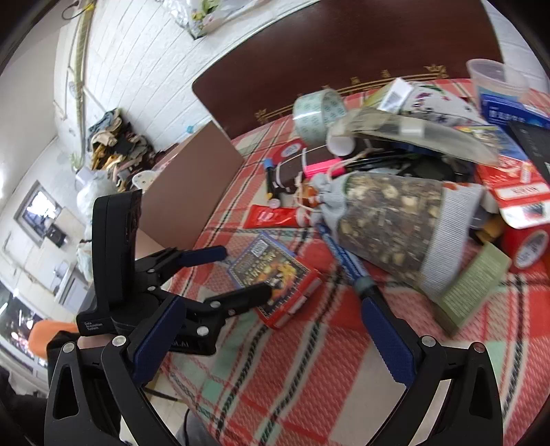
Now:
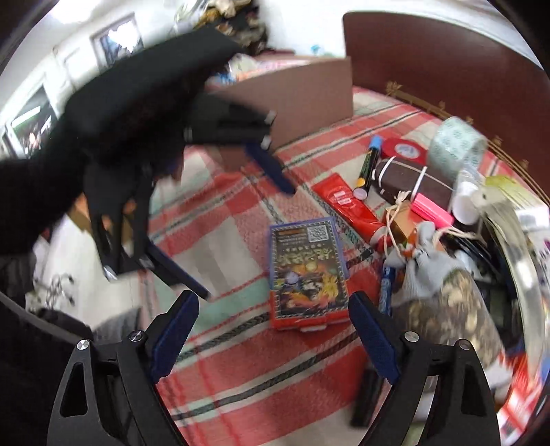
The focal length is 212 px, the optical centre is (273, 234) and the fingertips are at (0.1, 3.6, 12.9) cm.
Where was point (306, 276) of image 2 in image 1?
[268, 277]
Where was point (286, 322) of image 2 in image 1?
[275, 316]
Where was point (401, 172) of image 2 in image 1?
[289, 165]
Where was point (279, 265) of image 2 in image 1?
[247, 286]
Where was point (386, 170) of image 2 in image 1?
[280, 174]
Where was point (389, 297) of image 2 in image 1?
[333, 241]
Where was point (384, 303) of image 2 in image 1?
[333, 248]
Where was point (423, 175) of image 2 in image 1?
[305, 153]
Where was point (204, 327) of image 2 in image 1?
[227, 369]
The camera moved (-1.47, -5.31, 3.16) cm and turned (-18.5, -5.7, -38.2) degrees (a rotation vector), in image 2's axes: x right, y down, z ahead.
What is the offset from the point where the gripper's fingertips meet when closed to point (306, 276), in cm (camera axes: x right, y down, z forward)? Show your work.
In image 1: (268, 277)
Lens distortion: small
Corrected for the turn = (268, 277) rotated by (18.5, 5.7, 38.2) degrees = (284, 207)
Shift in y = 207 - 276 = -69 px
Pixels from centre = 207 - 234 = -27 px
Depth = (focal length * move down - pixels from centre * move ahead) / shift = (212 * (-5.31) - (-27) * 3.16) / (-69) = (-1125.72 - (-85.32)) / (-69) = -1040.4 / (-69) = 15.1 cm
Right of the camera = (x - centre x) * depth / focal length = (306 - 273) * 15.1 / 212 = 2.4 cm
Down from the camera = (y - centre y) * depth / focal length = (276 - 234) * 15.1 / 212 = 3.0 cm
From the fingertips = (right, down, depth) - fingertips = (2.4, 3.0, 15.1) - (0.1, 3.6, 12.9) = (2.3, -0.6, 2.2) cm
Is that point where the fingertips would close? no
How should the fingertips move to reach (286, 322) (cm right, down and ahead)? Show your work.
In image 1: (275, 316)
Lens distortion: small
Corrected for the turn = (275, 316) rotated by (18.5, 5.7, 38.2) degrees = (267, 240)
Shift in y = 240 - 322 = -82 px
Pixels from centre = 240 - 234 = 6 px
Depth = (focal length * move down - pixels from centre * move ahead) / shift = (212 * (-5.31) - 6 * 3.16) / (-82) = (-1125.72 - 18.96) / (-82) = -1144.68 / (-82) = 14.0 cm
Right of the camera ~ 0.9 cm
Down from the camera ~ 6.2 cm
From the fingertips = (right, down, depth) - fingertips = (0.9, 6.2, 14.0) - (0.1, 3.6, 12.9) = (0.8, 2.6, 1.1) cm
Is that point where the fingertips would close? no
